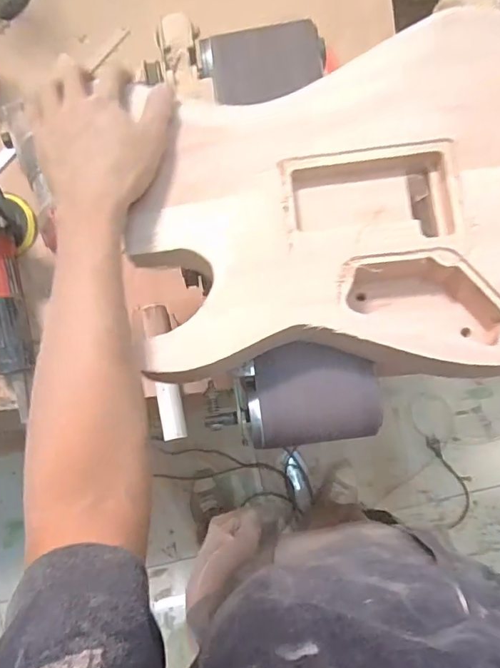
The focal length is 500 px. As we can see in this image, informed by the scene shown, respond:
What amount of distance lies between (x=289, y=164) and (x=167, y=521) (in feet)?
3.569

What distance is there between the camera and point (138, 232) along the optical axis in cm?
42.3

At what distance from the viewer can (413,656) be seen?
26.6 centimetres

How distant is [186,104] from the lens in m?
0.457

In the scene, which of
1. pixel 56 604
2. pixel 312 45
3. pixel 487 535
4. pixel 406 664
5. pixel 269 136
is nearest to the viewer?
pixel 56 604

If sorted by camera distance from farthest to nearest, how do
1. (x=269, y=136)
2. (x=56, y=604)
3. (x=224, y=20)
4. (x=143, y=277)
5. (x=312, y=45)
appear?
(x=224, y=20) → (x=143, y=277) → (x=312, y=45) → (x=269, y=136) → (x=56, y=604)

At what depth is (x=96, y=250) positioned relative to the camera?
1.195 feet

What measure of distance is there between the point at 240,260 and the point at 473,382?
1.190 m

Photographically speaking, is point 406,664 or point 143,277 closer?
point 406,664

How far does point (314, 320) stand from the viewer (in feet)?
1.302

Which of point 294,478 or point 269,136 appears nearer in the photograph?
point 269,136

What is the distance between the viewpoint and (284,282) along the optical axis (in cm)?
40.5

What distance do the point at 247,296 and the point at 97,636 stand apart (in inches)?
10.36

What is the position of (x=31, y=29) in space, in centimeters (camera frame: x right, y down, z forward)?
(-35.8, -48.3, 85.9)

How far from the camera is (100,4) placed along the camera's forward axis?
34.19 inches

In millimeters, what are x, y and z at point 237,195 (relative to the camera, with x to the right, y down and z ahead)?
(-12, -111, 432)

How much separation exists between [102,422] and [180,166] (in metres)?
0.233

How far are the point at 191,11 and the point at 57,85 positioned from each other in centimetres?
51.3

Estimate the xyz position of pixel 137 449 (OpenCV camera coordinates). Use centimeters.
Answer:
(-7.8, 8.0, 32.8)

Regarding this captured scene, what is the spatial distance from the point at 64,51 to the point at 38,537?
82.8 centimetres

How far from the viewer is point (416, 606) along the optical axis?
0.360 m

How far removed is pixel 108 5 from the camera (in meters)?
0.868

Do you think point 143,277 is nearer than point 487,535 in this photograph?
Yes
